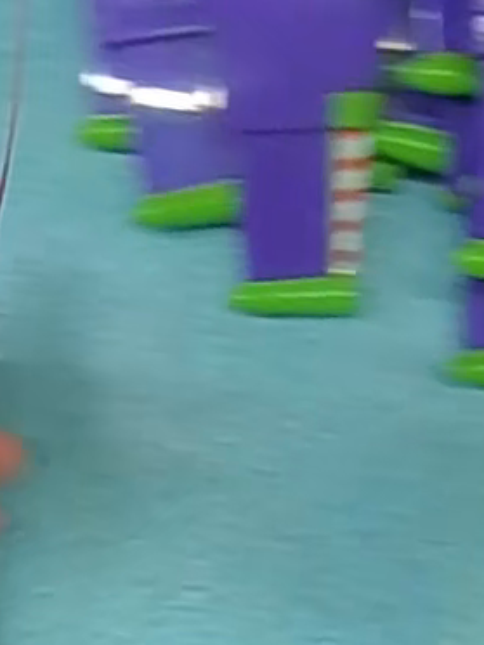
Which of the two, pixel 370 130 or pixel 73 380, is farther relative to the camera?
pixel 73 380

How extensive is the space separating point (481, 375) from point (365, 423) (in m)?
0.039

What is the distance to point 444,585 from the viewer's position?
0.320 m

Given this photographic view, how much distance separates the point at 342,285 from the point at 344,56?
66 mm

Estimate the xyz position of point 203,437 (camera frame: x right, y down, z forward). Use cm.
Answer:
(-1.2, 3.6, 34.3)

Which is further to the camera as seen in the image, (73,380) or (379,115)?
(73,380)

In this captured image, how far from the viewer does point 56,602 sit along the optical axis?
33.9 centimetres

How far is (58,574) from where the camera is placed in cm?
34.0

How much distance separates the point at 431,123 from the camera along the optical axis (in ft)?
1.014

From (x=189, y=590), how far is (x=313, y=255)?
109 mm

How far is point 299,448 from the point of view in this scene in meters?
0.336

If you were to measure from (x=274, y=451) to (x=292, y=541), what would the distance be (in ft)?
0.092

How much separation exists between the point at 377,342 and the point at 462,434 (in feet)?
0.125

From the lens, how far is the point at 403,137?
31.5 cm

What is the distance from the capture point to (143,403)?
0.346 m

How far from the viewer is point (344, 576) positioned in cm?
32.7

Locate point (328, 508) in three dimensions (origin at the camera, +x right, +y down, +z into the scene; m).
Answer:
(0.026, 0.057, 0.331)

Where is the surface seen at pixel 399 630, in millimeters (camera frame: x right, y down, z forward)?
(47, 92, 321)

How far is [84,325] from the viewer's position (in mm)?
350
